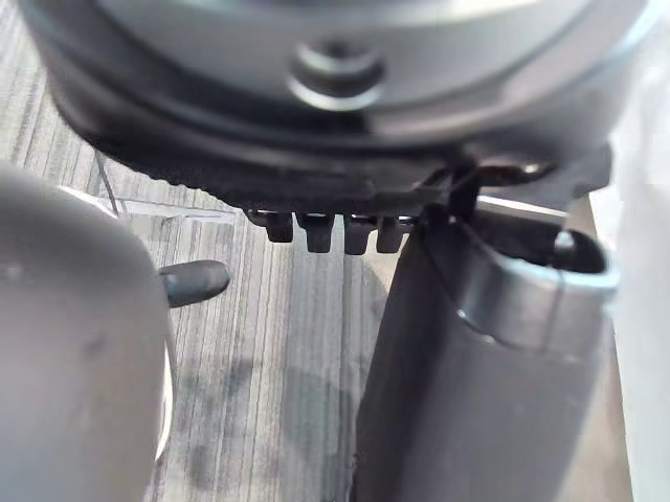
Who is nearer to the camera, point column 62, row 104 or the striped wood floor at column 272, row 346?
The closer one is point column 62, row 104.
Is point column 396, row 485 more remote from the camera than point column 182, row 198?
no
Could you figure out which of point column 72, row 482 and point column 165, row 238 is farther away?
The farther one is point column 165, row 238.
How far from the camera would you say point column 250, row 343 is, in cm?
Roughly 57.3 centimeters.
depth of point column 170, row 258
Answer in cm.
The depth is 55.3 centimeters.
